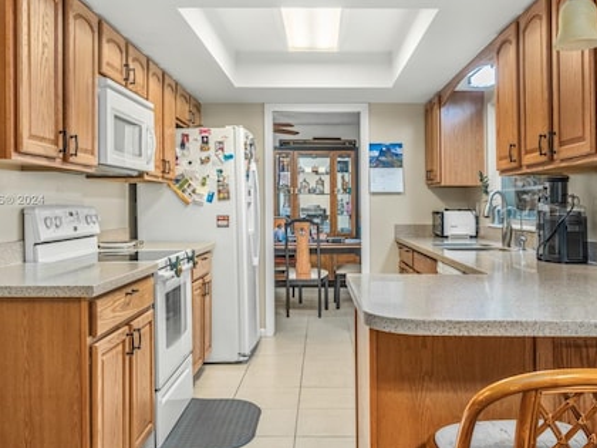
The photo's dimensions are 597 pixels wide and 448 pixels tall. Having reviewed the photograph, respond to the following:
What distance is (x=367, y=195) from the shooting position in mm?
4695

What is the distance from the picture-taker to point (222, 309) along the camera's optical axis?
12.8 feet

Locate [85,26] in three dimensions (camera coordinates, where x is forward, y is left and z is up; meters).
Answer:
(2.40, 1.00, 0.93)

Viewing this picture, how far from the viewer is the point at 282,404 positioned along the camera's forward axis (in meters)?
3.03

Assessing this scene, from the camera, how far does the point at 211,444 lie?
8.34 ft

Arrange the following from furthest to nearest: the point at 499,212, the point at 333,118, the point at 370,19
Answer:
the point at 333,118, the point at 499,212, the point at 370,19

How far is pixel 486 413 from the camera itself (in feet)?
4.86

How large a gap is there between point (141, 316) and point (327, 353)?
1.96 meters

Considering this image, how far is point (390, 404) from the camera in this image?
1446 mm

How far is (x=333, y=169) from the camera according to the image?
6.89m

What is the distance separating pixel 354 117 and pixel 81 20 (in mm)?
4835

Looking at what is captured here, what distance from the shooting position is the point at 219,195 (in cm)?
384

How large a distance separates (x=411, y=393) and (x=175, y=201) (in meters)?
2.81

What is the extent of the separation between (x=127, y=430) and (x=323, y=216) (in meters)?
4.91

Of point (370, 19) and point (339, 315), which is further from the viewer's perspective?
point (339, 315)

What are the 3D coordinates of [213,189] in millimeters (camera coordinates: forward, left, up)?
(3846, 633, 260)

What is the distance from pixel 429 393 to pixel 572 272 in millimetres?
1064

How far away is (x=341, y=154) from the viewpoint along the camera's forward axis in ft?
22.5

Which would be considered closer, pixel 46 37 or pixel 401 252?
pixel 46 37

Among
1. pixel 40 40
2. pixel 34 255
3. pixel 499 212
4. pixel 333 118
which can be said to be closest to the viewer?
pixel 40 40

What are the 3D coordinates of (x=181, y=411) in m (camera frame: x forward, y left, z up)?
(2.88, 0.64, -1.03)

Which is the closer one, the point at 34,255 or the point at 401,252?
the point at 34,255

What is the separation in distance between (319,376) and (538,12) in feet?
8.29
